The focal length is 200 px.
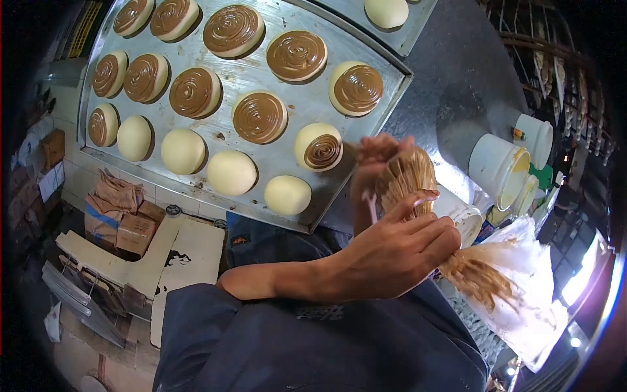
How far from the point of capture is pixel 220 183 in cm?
35.5

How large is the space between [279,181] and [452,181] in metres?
0.54

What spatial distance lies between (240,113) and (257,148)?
96 millimetres

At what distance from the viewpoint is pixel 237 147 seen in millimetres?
363

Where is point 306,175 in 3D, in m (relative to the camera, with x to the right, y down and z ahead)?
(-0.020, -0.058, 0.436)

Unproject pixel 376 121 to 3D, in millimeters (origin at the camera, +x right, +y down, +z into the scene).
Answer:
(128, -171, 387)

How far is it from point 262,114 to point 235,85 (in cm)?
9.0

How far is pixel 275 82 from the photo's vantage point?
0.31 m

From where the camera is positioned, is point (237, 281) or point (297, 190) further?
point (297, 190)

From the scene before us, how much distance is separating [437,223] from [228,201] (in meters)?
0.41

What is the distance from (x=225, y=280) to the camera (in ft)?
0.94

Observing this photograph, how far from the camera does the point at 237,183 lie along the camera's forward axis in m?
0.36

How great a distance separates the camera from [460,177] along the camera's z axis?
1.766 ft

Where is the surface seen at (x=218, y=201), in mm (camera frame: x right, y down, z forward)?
(-217, -1, 410)

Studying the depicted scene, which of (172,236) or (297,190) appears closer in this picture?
(297,190)

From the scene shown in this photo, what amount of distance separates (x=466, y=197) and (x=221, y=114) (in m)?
0.80

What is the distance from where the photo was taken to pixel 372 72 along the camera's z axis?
29.1 cm

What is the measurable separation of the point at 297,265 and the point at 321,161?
0.21 meters

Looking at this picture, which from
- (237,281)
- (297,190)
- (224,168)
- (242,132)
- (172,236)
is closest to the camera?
(237,281)

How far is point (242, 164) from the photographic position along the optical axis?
1.156 feet

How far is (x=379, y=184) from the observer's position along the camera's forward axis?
0.735 ft

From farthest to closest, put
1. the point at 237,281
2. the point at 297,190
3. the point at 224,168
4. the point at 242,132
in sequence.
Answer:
the point at 297,190 > the point at 224,168 > the point at 242,132 > the point at 237,281

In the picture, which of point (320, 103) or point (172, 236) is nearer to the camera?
point (320, 103)
